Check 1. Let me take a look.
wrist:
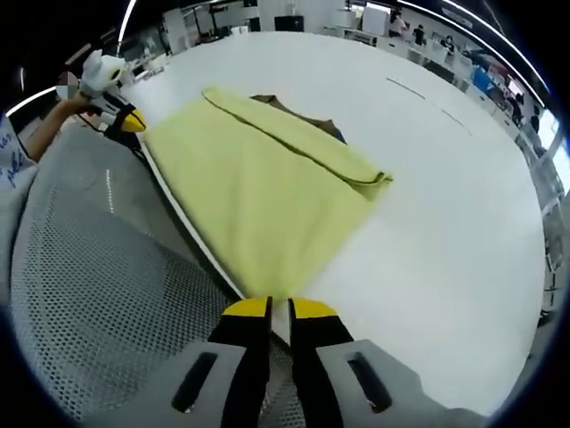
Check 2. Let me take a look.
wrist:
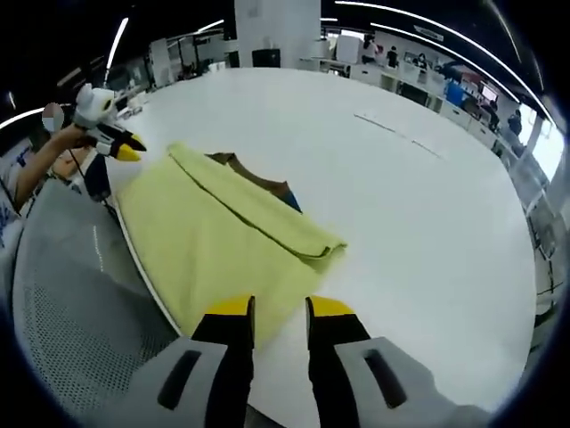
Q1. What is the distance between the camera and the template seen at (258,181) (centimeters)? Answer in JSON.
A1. {"estimate_cm": 26}

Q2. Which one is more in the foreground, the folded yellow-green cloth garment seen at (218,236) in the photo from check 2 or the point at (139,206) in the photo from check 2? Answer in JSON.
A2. {"estimate": "folded yellow-green cloth garment seen at (218,236) in the photo from check 2"}

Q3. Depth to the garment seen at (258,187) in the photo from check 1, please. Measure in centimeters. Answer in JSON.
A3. {"estimate_cm": 18}

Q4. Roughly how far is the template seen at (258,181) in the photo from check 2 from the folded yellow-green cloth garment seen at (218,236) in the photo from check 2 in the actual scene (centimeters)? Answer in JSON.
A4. {"estimate_cm": 10}

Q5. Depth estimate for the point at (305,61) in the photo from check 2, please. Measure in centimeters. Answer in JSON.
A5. {"estimate_cm": 215}

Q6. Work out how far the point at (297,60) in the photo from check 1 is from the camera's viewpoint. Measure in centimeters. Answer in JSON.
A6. {"estimate_cm": 41}

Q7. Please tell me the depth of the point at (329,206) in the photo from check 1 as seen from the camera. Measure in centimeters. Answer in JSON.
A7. {"estimate_cm": 16}

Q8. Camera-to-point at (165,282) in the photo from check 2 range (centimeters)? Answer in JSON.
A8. {"estimate_cm": 17}

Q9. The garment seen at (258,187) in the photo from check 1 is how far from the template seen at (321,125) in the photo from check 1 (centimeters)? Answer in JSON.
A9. {"estimate_cm": 13}

